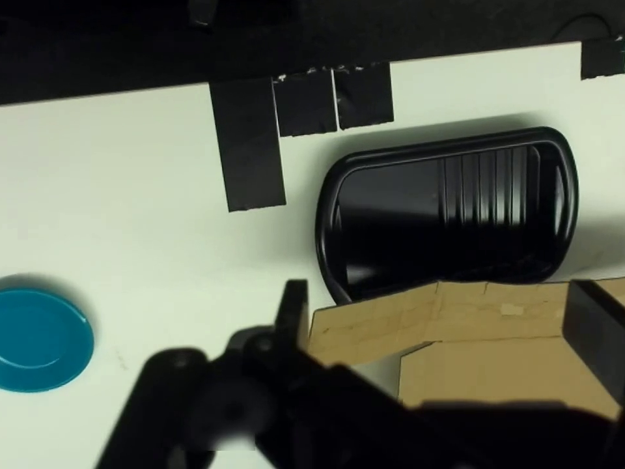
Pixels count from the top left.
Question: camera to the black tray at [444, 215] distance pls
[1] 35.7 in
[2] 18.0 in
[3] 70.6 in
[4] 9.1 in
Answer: [2]

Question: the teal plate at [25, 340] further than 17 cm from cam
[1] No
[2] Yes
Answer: [2]

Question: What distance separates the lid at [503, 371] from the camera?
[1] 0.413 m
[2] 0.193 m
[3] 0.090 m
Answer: [1]

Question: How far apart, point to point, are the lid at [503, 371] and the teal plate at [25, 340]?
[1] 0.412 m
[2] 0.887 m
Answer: [1]

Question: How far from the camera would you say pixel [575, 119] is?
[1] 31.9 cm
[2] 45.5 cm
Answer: [2]

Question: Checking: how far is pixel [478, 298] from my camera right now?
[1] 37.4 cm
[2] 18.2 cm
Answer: [1]

